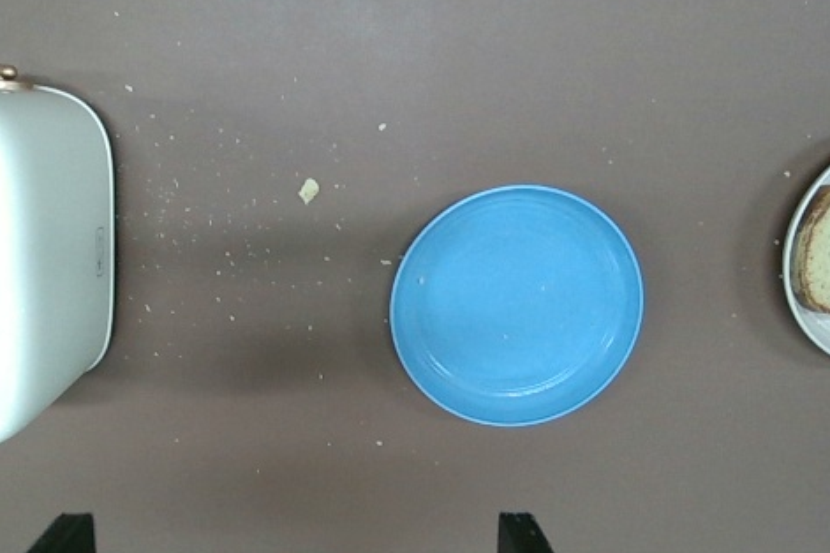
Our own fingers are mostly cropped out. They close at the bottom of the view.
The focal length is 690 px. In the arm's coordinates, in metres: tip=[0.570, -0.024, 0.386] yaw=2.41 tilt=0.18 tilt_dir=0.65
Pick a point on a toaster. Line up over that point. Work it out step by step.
Toaster: at (22, 245)
Where the gripper would land: (345, 217)
Gap right in the image: about -0.184 m
Gap up in the image: about 0.016 m (as if seen from straight overhead; perspective puts the point's pixel below the landing spot)
Image right, in the arm's axes = (cos(yaw), sin(yaw)) = (cos(2.41), sin(2.41)) = (-0.744, 0.668)
Image up, in the arm's axes = (-sin(yaw), cos(yaw)) = (-0.668, -0.744)
Move = gap right * image right + gap up * image up = -0.184 * (-0.744, 0.668) + 0.016 * (-0.668, -0.744) = (0.126, -0.135) m
Goal = tip + move = (0.570, -0.024) + (0.126, -0.135) = (0.696, -0.159) m
Length of the move = sqrt(0.126^2 + (-0.135)^2) = 0.185 m
Lined up already (within 0.02 m)? 0.185 >= 0.02, so no
